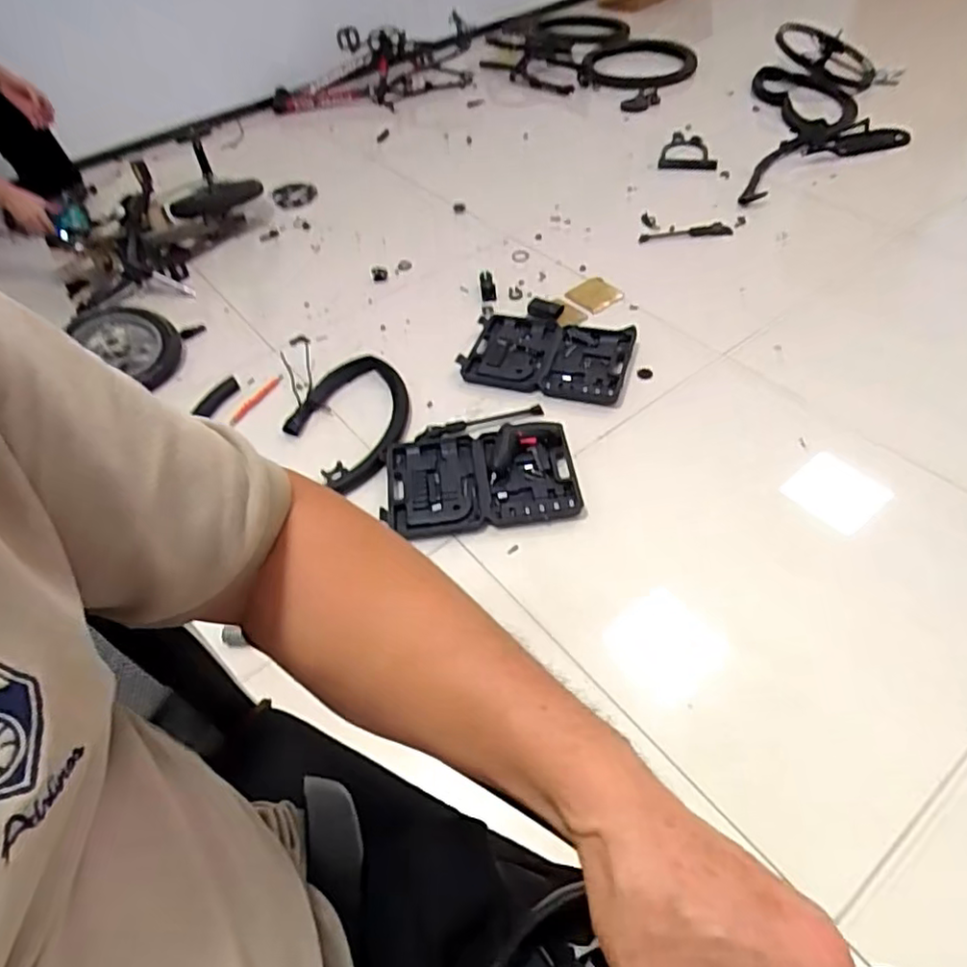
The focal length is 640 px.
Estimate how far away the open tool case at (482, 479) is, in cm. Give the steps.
Edge pixels: (380, 511), (579, 485)
Real span ≈ 41.4 cm
Apparent span = √((579 − 380)² + (511 − 485)²) = 201 px
Depth = focal length × real span / apparent span = 640 × 41.4 / 201 = 131.8 cm
